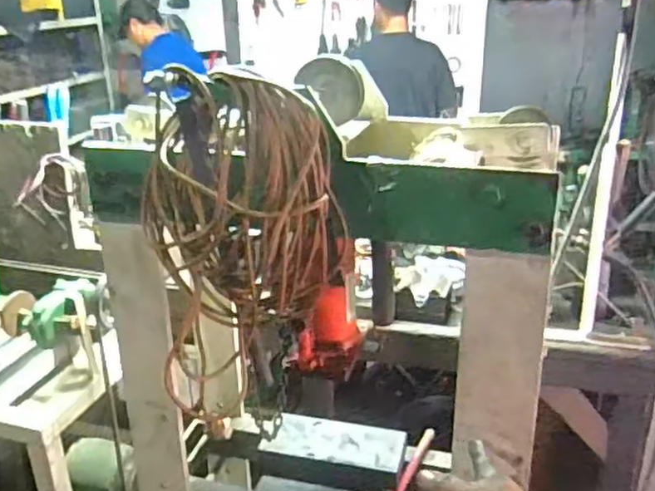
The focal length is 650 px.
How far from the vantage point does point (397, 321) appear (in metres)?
1.588

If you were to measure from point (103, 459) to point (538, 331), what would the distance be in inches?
45.47

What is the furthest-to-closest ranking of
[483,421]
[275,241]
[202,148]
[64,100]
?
[64,100] > [483,421] > [202,148] > [275,241]

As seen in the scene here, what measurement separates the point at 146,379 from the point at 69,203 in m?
0.773

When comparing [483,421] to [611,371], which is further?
[611,371]

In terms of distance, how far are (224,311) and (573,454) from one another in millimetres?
1034

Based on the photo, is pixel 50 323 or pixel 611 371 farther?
pixel 611 371

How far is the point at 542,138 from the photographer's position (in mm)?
989

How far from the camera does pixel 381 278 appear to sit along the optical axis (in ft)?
4.065

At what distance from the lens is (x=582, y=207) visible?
1.443 metres

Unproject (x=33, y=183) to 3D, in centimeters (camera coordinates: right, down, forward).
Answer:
(-78.5, -16.7, 172.8)

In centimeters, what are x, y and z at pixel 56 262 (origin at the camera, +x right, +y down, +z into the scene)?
(-78.4, 4.8, 187.2)

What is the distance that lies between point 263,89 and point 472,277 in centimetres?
42.7

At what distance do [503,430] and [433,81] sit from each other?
2006 millimetres

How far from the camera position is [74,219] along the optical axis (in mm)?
1843

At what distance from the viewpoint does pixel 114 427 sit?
62.10 inches

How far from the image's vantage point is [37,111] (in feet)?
5.881

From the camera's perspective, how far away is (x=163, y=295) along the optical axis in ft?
3.878

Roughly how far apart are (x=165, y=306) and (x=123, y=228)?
165mm

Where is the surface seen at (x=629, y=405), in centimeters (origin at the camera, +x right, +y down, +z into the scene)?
(71.0, 37.7, 153.6)

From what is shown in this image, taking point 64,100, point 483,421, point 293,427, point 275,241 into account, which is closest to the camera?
point 275,241

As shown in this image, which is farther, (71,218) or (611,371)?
(71,218)

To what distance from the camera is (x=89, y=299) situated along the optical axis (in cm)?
148.8
